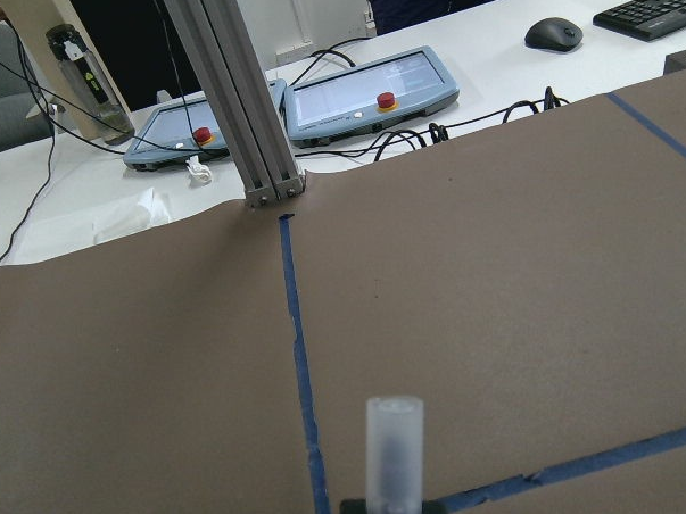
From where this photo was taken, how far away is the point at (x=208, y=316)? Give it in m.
Looks like 0.496 m.

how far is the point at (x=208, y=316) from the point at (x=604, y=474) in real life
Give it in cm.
Around 34.4 cm, point to point.

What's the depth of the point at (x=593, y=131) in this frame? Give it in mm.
It's about 565 mm away.

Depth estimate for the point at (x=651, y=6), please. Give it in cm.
I'd estimate 94.9 cm.

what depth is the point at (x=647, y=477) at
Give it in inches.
The depth is 11.9 in.

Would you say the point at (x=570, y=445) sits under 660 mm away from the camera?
Yep

